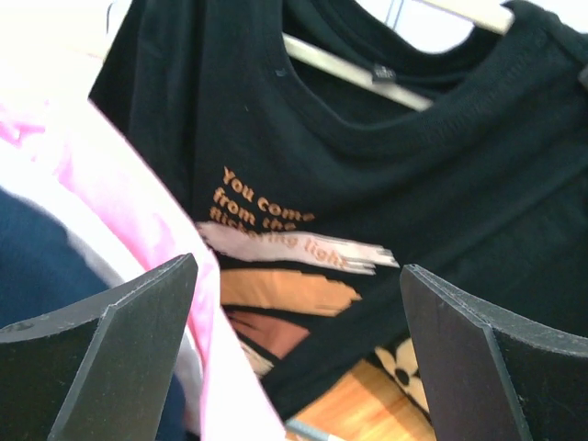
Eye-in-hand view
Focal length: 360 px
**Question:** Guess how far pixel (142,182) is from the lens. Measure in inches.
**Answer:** I'd estimate 9.4 in.

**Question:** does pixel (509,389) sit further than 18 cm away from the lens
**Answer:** No

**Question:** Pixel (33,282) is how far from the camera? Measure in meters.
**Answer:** The depth is 0.169 m.

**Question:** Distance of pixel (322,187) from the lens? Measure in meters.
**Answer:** Approximately 0.277 m.

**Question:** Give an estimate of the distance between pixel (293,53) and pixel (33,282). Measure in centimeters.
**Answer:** ~21.0 cm

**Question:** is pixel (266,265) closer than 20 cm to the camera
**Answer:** No

